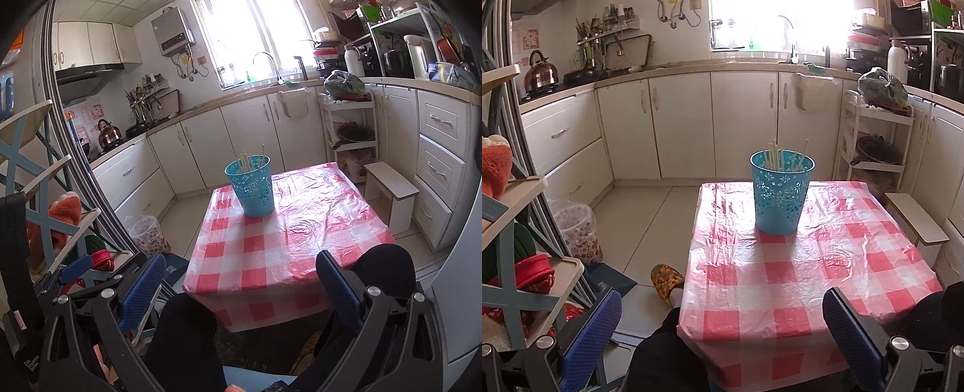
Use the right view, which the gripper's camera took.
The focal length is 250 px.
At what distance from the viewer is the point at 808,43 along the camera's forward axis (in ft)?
5.250

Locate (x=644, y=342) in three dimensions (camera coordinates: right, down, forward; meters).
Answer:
(-0.143, 0.263, 0.382)

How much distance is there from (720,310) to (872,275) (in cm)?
30.2

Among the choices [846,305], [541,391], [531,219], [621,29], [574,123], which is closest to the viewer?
[541,391]

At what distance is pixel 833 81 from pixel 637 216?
1.317 meters

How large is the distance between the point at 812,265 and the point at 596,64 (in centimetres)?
203.1

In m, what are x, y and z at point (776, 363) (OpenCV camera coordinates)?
(0.089, 0.274, 0.340)

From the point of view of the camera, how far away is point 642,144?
5.047 ft

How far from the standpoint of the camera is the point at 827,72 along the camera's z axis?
1180 millimetres

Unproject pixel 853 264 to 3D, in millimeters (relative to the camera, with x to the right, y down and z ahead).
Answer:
(268, 133, 445)

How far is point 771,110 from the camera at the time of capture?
1343 mm

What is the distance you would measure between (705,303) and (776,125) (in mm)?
1207

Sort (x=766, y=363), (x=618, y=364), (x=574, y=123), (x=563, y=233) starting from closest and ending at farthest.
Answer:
1. (x=766, y=363)
2. (x=618, y=364)
3. (x=563, y=233)
4. (x=574, y=123)

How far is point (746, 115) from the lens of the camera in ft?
4.518

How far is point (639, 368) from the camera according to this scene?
1.021 feet

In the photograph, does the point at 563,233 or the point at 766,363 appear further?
the point at 563,233

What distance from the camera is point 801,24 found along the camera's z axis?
153.4 cm

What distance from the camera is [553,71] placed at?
117.4 cm

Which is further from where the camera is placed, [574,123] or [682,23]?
[682,23]

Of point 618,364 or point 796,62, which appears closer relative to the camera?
point 618,364

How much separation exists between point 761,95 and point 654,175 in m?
0.863

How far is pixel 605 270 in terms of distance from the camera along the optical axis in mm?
1008

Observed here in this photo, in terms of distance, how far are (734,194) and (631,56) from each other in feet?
5.229
